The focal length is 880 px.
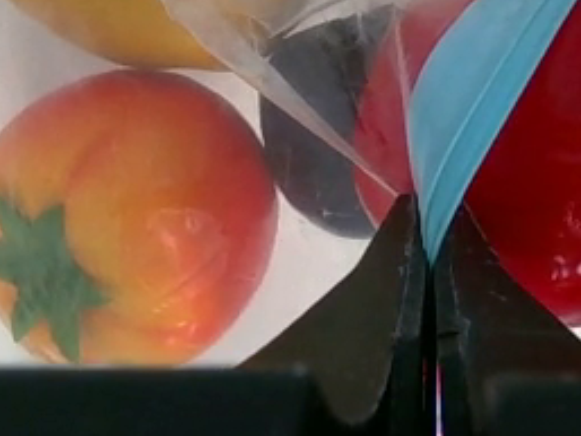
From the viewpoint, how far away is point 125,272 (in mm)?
238

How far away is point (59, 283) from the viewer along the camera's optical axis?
244 millimetres

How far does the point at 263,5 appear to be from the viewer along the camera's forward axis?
0.226 metres

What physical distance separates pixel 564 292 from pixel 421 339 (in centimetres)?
6.1

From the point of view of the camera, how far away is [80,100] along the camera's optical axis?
0.247 metres

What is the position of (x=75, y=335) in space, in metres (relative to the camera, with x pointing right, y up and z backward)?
(-0.054, -0.030, -0.247)

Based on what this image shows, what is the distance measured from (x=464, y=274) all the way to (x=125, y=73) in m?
0.169

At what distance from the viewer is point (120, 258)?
23.7 centimetres

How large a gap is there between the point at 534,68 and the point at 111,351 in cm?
15.5

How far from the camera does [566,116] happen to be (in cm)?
13.7

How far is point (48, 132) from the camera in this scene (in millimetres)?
245

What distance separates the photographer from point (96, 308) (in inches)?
9.58

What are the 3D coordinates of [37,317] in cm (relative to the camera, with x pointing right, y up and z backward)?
(-6.4, -2.5, -24.9)

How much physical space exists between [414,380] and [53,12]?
7.65 inches

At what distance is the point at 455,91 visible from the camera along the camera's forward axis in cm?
12.9

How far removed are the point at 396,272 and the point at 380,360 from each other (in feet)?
0.086

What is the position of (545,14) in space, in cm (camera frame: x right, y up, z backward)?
(3.8, 3.1, -12.7)
